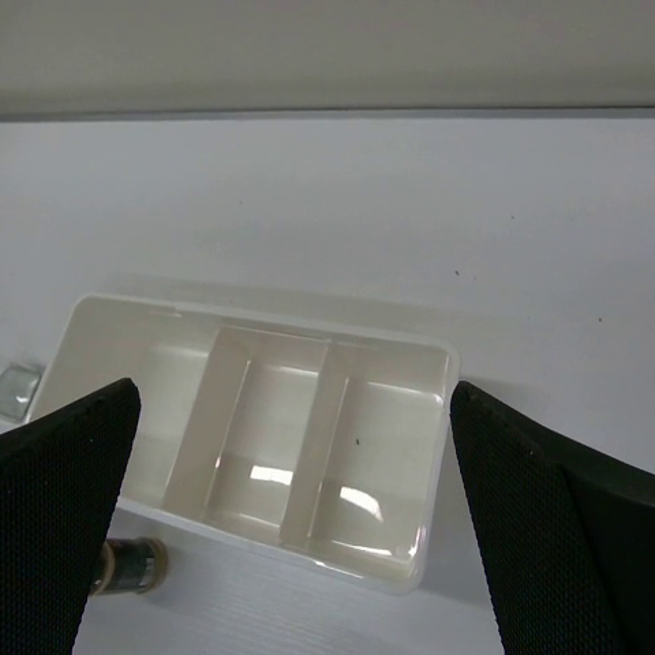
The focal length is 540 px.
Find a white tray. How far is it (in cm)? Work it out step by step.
Location: (309, 426)
Edges: (218, 539), (259, 313)
Span in pixels = √((259 - 218)² + (539 - 313)²) = 230 px
True span ≈ 14.3 cm
Distance from the camera = focal length × true span / span in pixels = 540 × 14.3 / 230 = 33.6 cm
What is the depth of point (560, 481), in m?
0.082
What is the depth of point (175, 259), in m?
0.521
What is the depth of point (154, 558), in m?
0.397
